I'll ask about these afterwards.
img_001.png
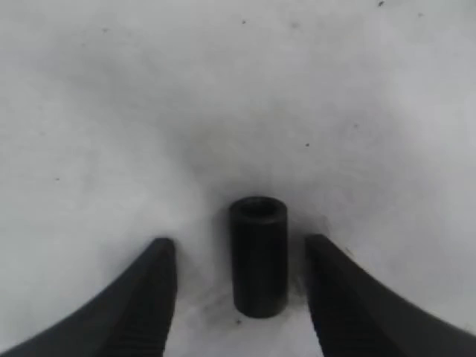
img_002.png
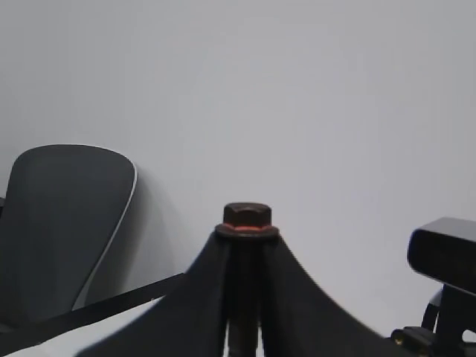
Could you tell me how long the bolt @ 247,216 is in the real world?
1.5 centimeters
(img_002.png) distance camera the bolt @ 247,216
11.3 centimeters
